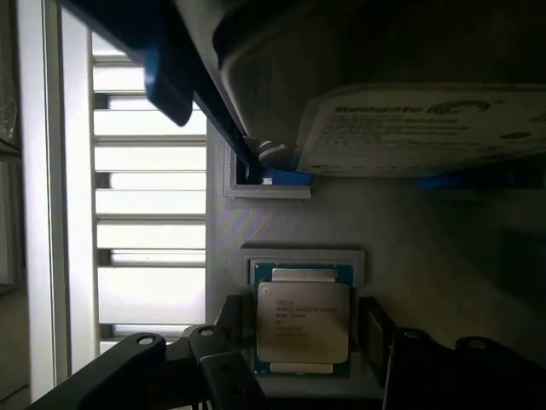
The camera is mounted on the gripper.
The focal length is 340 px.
<question>In three-dimensional space, how far apart are the cpu near (303, 321) and the surface at (95, 348)? Answer in millimetres.</question>
<answer>113</answer>
<question>Compute the depth of the cpu near (303, 321) in camera coordinates. Answer in millimetres.</question>
<answer>151</answer>
<question>Kindly provide the distance between the surface at (153, 156) and the surface at (356, 363). Answer in millimetres.</question>
<answer>141</answer>
<question>the depth at the surface at (141, 147)? Answer in millimetres.</question>
<answer>171</answer>
<question>what is distance of the surface at (409, 261) to the camera
Answer in millimetres.</question>
<answer>162</answer>
